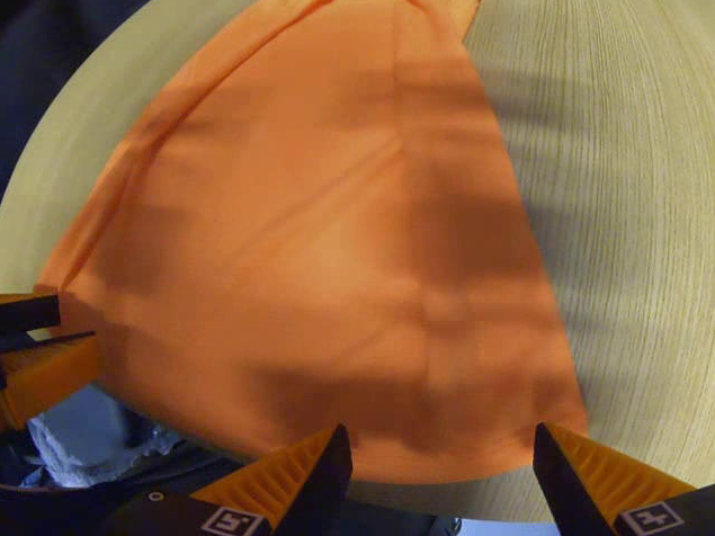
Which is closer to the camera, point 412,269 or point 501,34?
point 412,269

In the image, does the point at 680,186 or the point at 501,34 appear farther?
the point at 501,34

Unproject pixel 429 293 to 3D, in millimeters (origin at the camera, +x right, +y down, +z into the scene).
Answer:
(30, 12, 151)

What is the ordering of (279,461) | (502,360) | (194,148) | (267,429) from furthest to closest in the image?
(194,148) > (267,429) > (502,360) > (279,461)

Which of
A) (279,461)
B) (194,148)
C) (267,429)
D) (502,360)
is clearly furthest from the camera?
(194,148)

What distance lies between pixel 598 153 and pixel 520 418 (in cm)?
15.3

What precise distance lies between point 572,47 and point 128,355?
353 millimetres

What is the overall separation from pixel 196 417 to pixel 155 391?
0.105 feet

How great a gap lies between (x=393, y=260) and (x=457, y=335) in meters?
0.05

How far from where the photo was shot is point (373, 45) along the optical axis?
184 mm

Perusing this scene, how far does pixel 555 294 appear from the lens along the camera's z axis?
0.452 ft

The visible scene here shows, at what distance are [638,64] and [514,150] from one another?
14.0 cm

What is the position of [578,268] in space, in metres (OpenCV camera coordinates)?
(0.096, -0.001, 0.137)

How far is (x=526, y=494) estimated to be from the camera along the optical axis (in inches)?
5.06

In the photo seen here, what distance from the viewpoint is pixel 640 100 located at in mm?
144

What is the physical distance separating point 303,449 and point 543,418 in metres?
0.10

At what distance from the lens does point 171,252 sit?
185 mm

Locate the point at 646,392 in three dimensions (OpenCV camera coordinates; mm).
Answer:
(128, 64, 115)

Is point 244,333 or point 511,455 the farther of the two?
point 244,333

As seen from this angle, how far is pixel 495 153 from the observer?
0.16 metres

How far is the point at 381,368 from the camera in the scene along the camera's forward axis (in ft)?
0.49

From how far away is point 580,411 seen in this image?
123 mm

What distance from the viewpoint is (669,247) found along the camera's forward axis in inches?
4.93
